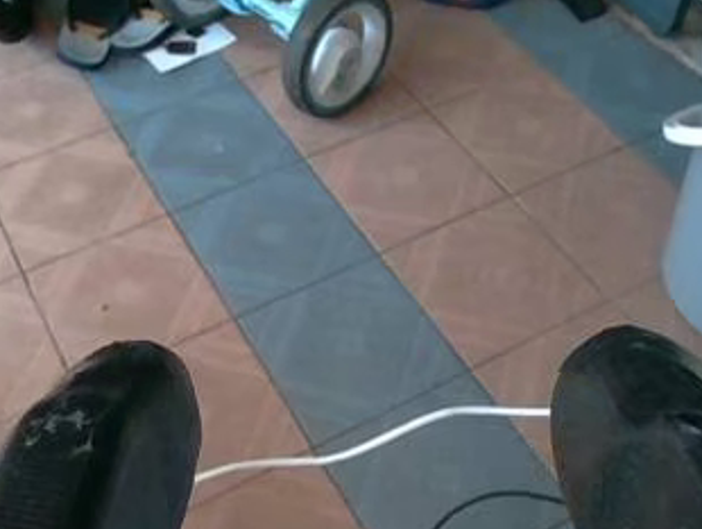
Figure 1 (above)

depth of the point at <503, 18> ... 133.3 centimeters
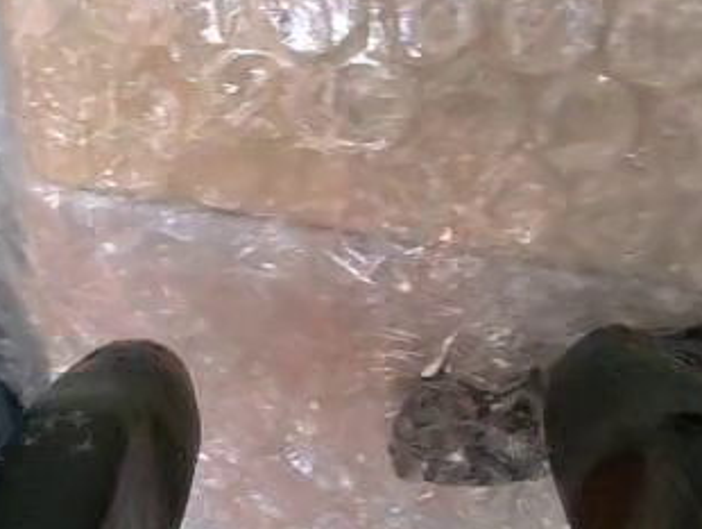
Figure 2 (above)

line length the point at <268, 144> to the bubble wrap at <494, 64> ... 2.6 centimeters
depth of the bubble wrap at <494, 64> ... 9.6 centimeters
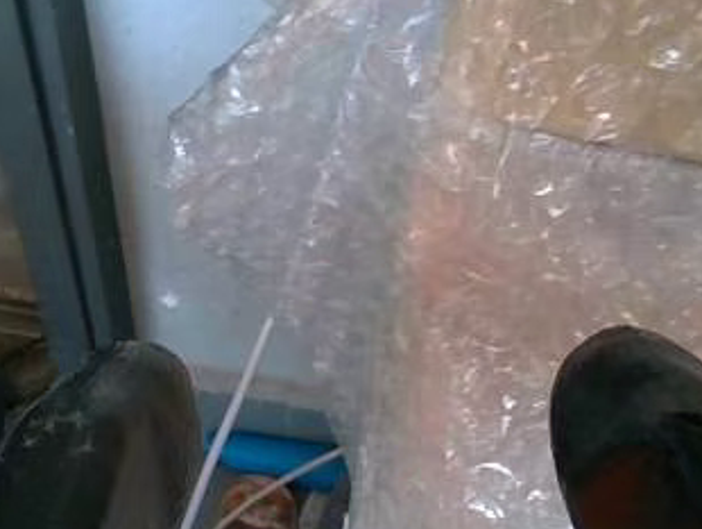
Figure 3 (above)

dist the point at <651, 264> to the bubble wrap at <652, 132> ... 1.9 centimeters
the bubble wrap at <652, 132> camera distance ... 12.0 centimeters
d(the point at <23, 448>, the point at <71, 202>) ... 75.9 centimeters
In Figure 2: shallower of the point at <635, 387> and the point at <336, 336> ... the point at <635, 387>
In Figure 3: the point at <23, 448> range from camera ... 7.0 centimeters
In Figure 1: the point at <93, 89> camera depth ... 126.2 centimeters
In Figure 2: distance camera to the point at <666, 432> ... 7.5 centimeters
